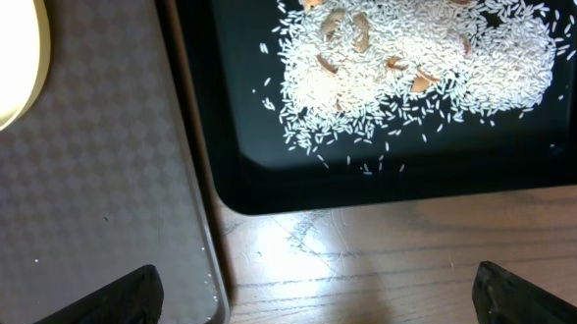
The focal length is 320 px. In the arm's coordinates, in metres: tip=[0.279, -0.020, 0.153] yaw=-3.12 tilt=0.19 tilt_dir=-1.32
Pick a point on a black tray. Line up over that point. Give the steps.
Black tray: at (559, 147)
Going straight down, the gripper lands at: (321, 170)
Offset right in the image ≈ 0.179 m
Offset up in the image ≈ 0.021 m
Image right, in the arm's axes = (cos(yaw), sin(yaw)) = (cos(-3.12), sin(-3.12)) = (-1.000, -0.022)
Image up, in the arm's axes = (-sin(yaw), cos(yaw)) = (0.022, -1.000)
Move = offset right × image right + offset up × image up = 0.179 × (-1.000, -0.022) + 0.021 × (0.022, -1.000) = (-0.179, -0.025) m
New position = tip + move = (0.279, -0.020) + (-0.179, -0.025) = (0.100, -0.045) m
Length of the move = √((-0.179)² + (-0.025)²) = 0.181 m
Lined up already (within 0.02 m)? 0.181 ≥ 0.02, so no
